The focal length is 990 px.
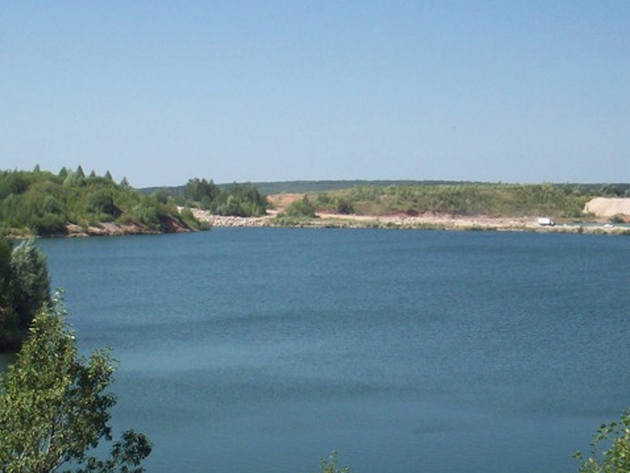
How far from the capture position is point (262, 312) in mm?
44414

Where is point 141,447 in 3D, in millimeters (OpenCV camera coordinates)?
(-2300, 2797, 12962)

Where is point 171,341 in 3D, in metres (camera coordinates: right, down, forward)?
(-5.24, 3.86, 36.03)

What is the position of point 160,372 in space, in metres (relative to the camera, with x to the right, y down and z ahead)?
(-4.72, 4.13, 29.88)

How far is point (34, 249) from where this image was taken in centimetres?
3852

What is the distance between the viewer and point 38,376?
12398mm

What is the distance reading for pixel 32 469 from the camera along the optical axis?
12.1 m

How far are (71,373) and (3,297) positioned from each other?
24275 mm

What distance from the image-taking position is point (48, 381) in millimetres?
12423

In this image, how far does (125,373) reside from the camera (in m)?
29.5

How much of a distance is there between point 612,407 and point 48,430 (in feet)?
56.6

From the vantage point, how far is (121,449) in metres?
13.2

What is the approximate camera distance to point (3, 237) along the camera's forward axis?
3815 cm

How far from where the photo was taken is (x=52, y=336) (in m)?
12.5
